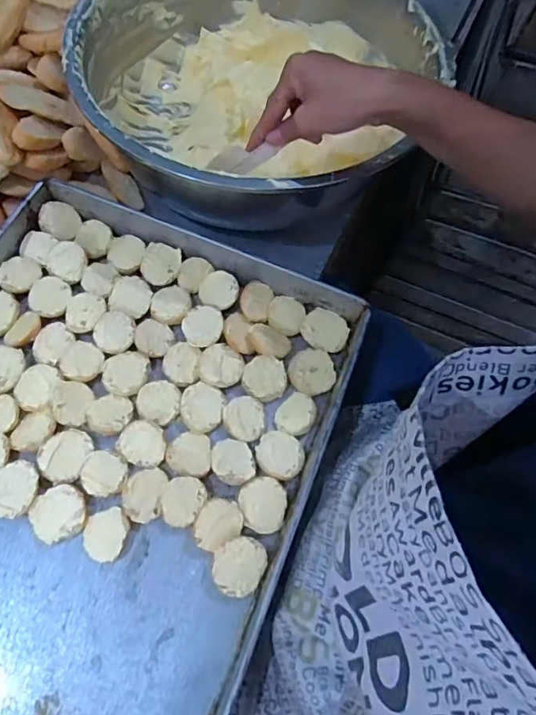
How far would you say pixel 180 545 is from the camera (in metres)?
0.433

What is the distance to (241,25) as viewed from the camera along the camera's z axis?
60.9 cm

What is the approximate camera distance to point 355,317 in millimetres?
501

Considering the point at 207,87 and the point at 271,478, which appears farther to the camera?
the point at 207,87

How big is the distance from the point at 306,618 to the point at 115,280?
1.108ft

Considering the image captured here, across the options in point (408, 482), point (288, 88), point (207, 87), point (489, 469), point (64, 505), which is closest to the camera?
point (408, 482)

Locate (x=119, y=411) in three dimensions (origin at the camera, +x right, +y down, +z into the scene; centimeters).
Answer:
(-13.6, 4.7, 45.4)

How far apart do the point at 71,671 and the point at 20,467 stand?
154 millimetres

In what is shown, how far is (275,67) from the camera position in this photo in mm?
638

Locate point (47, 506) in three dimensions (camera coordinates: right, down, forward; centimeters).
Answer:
(-18.4, 12.1, 41.8)

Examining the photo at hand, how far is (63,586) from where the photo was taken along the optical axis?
413 mm

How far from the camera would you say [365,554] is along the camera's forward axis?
9.67 inches

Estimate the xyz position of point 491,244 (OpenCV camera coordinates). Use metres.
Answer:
(0.296, -0.156, 0.684)

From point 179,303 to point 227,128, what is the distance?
231 millimetres

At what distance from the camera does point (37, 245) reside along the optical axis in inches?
19.42

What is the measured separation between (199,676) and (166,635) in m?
0.037

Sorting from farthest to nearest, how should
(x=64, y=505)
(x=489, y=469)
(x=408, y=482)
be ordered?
(x=64, y=505), (x=489, y=469), (x=408, y=482)

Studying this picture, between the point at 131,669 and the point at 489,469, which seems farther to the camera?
the point at 131,669

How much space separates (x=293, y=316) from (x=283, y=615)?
0.251 m

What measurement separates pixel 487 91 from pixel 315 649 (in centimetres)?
51.3

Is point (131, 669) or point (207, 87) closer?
point (131, 669)

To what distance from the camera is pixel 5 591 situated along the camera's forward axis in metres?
0.405

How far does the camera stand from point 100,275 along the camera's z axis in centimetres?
49.1
